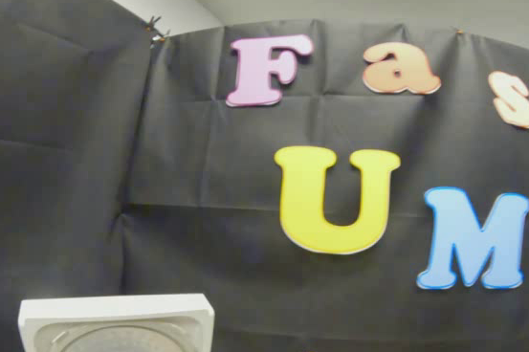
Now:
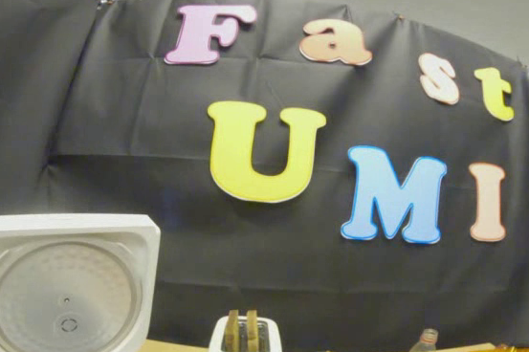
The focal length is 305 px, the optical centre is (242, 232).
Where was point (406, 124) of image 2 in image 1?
[484, 158]
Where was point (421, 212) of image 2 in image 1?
[503, 255]
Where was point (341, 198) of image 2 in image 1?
[418, 246]
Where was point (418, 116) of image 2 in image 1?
[497, 146]
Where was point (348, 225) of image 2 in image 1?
[425, 274]
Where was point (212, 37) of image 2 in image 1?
[271, 74]
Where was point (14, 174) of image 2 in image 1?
[85, 223]
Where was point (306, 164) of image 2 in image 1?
[381, 211]
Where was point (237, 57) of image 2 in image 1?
[300, 95]
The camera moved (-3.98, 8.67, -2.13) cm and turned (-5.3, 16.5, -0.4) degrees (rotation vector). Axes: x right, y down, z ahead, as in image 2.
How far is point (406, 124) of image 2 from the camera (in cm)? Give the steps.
Match in image 1: (484, 158)
Lens distortion: too large to triangulate
Estimated depth ≈ 86.1 cm
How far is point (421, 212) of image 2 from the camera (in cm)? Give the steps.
Match in image 1: (503, 255)
Lens distortion: too large to triangulate
Estimated depth ≈ 88.5 cm
